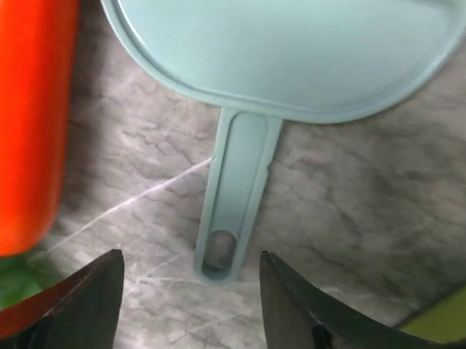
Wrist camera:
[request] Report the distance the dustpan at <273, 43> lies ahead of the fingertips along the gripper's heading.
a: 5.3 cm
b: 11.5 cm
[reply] a: 5.3 cm
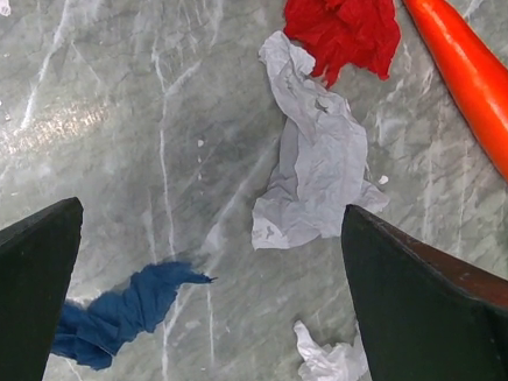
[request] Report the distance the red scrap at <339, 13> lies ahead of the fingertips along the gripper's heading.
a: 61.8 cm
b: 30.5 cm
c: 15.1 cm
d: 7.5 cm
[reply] c: 15.1 cm
